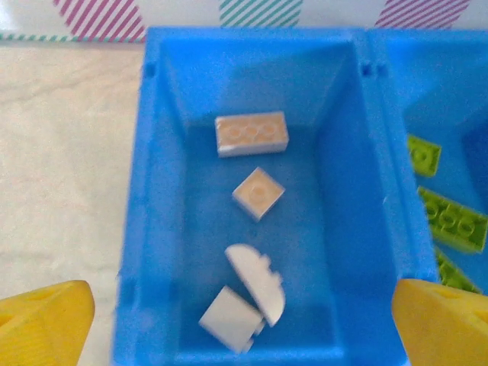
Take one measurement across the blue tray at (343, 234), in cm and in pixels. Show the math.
Real span ≈ 16.0 cm
Edges: (130, 196), (418, 198)
Span in pixels = √((418 - 130)² + (198 - 196)²) = 288 px
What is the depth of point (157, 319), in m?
0.177
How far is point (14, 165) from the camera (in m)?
0.284
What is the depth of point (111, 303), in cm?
24.6
